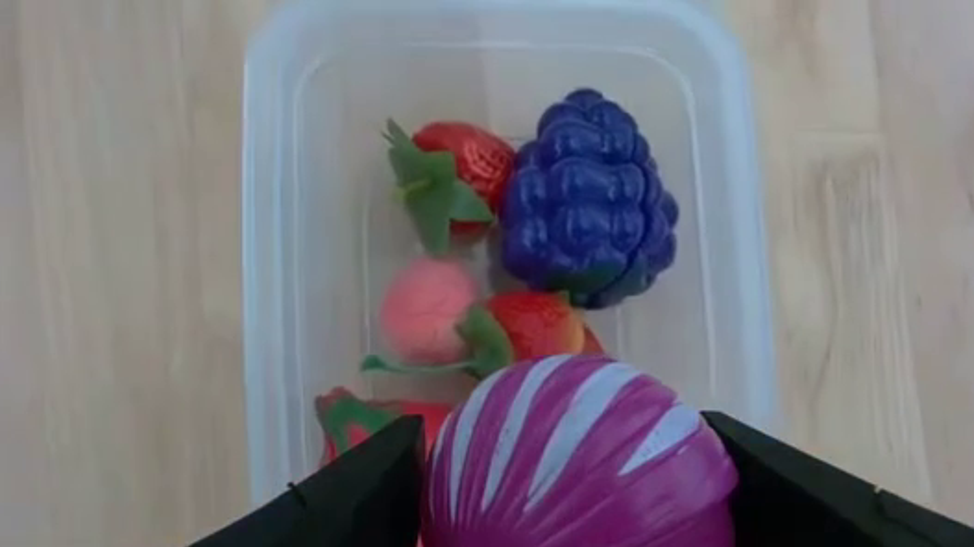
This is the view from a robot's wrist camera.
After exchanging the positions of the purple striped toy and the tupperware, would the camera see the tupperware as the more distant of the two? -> no
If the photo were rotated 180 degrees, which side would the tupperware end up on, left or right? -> right
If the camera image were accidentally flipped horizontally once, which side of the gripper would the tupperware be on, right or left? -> right
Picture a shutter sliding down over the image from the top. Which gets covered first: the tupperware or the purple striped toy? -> the tupperware
